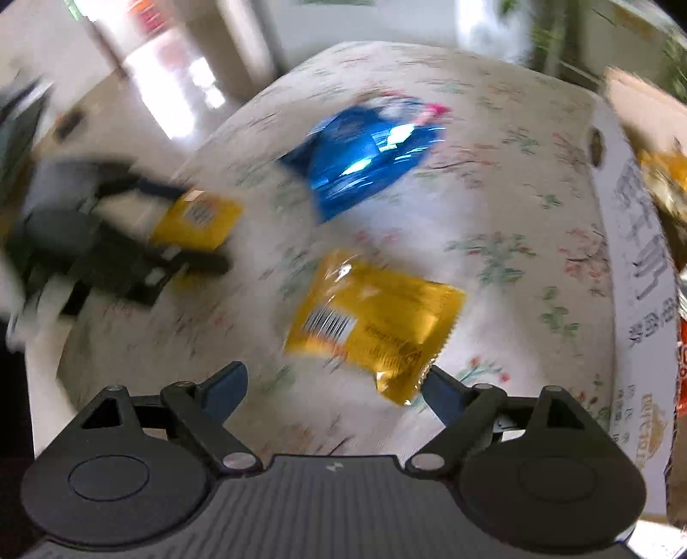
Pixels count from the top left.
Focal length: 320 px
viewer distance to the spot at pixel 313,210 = 8.7in.
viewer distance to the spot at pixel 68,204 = 5.2in.
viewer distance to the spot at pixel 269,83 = 29.0in.
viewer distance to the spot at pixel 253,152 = 10.5in.
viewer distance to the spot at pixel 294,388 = 6.8in.
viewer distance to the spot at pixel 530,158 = 8.1in.
